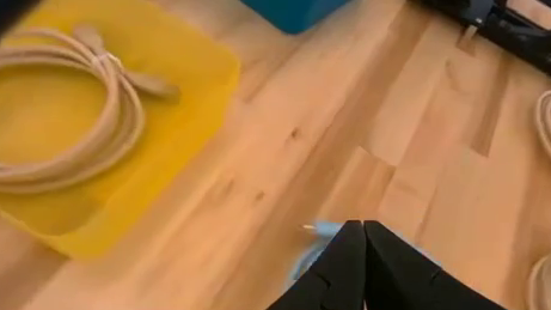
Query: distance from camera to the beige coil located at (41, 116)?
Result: 0.304 metres.
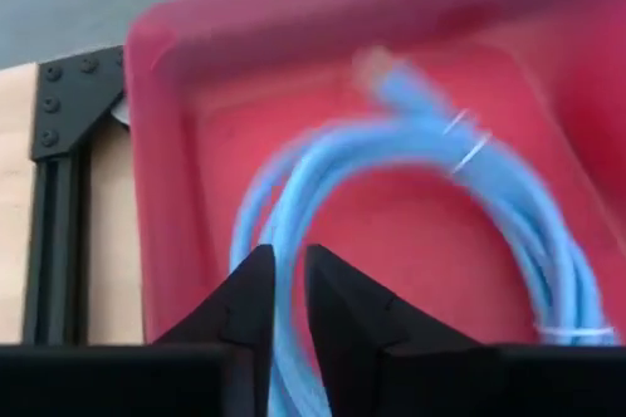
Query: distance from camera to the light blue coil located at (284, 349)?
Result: 0.127 metres.
